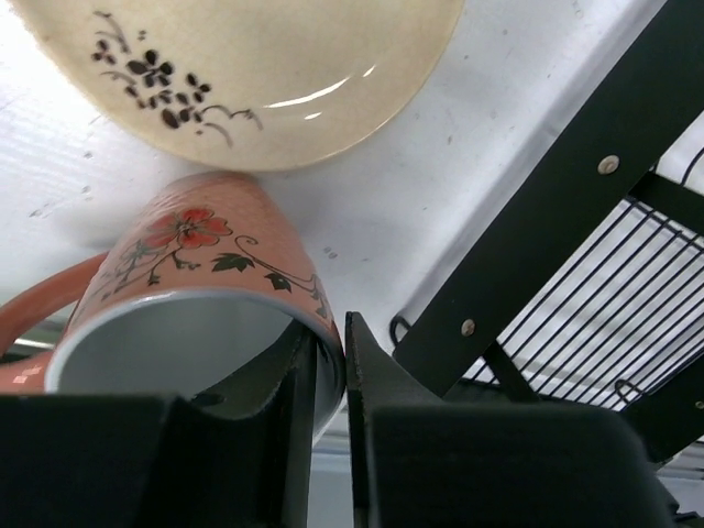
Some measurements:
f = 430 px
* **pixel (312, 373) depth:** 123 mm.
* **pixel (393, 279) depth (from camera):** 257 mm.
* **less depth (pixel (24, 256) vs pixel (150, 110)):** Pixel (150, 110).
